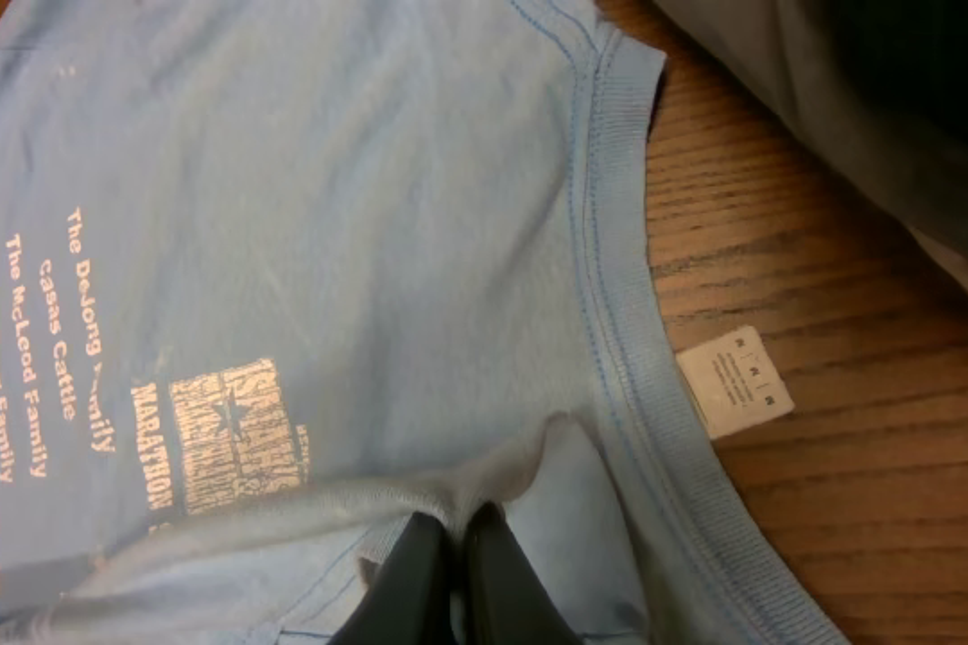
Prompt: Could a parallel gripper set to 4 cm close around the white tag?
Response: Yes.

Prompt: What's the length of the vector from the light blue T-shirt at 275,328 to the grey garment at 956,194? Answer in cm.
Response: 19.6 cm.

